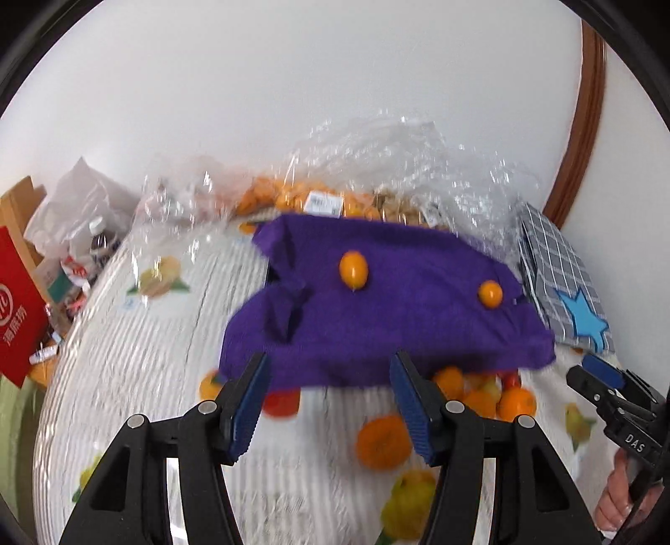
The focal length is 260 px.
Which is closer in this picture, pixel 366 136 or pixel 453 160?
pixel 453 160

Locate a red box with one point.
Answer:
(17,310)

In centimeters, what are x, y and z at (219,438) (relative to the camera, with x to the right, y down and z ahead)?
(-3.4, 4.5, 6.5)

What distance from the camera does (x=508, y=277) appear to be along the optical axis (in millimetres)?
309

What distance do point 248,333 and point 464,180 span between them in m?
0.39

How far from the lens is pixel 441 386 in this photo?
0.621ft

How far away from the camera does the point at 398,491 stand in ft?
0.47

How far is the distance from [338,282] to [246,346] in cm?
13.6

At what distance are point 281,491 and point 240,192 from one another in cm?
35.7

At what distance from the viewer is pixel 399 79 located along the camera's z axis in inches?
13.17

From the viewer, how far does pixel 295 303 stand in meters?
0.24

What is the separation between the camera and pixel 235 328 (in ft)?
0.64

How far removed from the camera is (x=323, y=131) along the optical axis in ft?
1.19

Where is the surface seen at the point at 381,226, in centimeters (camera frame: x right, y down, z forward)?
(7.0, -8.9, 34.3)

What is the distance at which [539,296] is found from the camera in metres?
0.31

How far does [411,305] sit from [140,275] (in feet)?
1.03

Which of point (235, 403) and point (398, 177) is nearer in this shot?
point (235, 403)

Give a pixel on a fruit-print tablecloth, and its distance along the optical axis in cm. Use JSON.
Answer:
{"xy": [126, 369], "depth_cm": 17.6}

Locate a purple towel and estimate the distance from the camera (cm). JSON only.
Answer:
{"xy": [377, 319], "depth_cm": 25.9}

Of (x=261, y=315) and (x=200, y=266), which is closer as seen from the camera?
(x=261, y=315)
